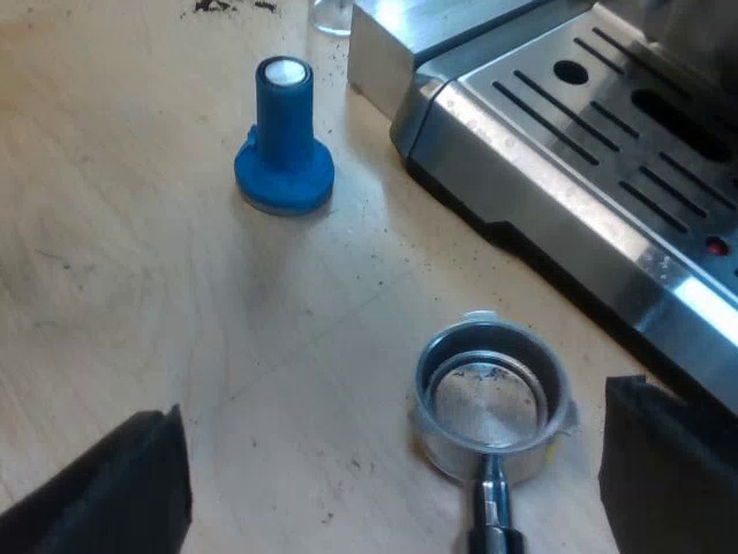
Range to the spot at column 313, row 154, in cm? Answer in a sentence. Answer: Looking through the camera, the spot at column 313, row 154 is about 35.1 centimetres away.
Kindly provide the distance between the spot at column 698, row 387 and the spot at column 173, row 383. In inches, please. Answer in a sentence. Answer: From the spot at column 698, row 387 to the spot at column 173, row 383 it is 8.8 inches.
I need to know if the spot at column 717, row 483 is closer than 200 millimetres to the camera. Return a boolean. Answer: True
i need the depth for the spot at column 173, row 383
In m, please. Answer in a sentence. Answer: Looking through the camera, the spot at column 173, row 383 is about 0.297 metres away.
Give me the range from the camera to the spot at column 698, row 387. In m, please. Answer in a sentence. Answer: From the viewpoint of this photo, the spot at column 698, row 387 is 0.306 metres away.
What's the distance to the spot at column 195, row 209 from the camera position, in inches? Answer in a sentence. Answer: The camera is separated from the spot at column 195, row 209 by 13.9 inches.
